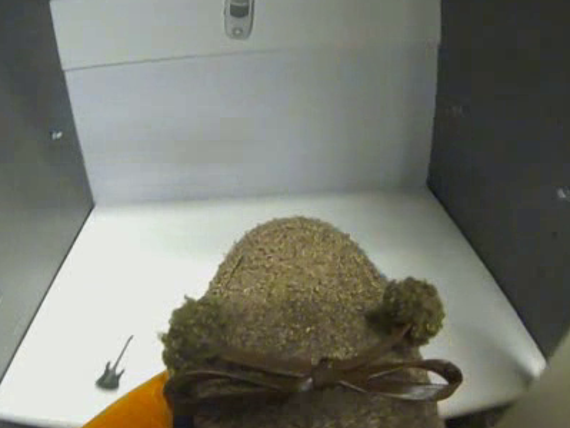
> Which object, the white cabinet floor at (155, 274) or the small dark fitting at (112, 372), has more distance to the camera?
white cabinet floor
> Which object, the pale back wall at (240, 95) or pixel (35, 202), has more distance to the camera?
pale back wall at (240, 95)
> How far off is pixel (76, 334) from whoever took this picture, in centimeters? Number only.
28.6
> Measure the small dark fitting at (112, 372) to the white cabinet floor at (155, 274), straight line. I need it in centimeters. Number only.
11.1
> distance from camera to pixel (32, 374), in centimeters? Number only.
24.8
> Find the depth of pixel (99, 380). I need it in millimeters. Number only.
251
